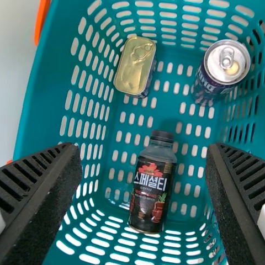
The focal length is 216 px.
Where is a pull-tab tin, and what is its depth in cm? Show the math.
Location: (136, 66)
Opposite edges: (127, 94), (144, 37)
Size in the image = sqrt((144 - 127)^2 + (94 - 37)^2) = 59 px
Physical size ≈ 10.2 cm
Depth = focal length * physical size / size in the image = 216 * 10.2 / 59 = 37.3 cm
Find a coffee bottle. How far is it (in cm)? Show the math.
Location: (153, 188)
Opposite edges: (142, 232), (162, 130)
Size in the image = sqrt((162 - 142)^2 + (232 - 130)^2) = 104 px
Physical size ≈ 16.2 cm
Depth = focal length * physical size / size in the image = 216 * 16.2 / 104 = 33.6 cm
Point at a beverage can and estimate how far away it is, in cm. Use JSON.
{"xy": [225, 65], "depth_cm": 25.4}
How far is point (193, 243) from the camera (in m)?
0.327
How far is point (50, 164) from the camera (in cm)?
9.7
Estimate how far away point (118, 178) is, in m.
0.408
